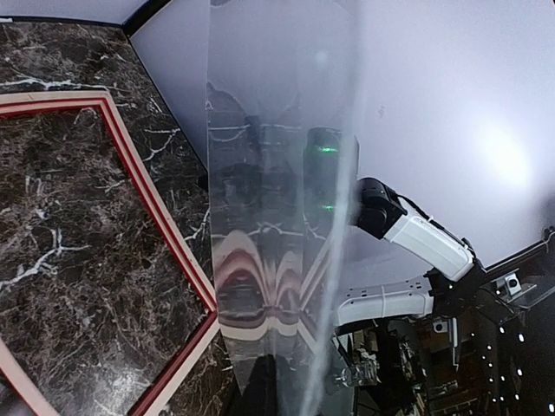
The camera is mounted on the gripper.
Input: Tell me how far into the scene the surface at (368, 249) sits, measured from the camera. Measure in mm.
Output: About 720 mm.
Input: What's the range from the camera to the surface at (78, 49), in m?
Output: About 0.408 m.
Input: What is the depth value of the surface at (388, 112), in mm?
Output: About 575 mm.
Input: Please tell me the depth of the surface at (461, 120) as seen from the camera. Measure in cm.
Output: About 53.8 cm.
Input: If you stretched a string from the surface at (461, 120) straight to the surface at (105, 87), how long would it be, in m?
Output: About 0.721 m.
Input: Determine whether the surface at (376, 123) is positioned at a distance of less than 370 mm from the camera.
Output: No.
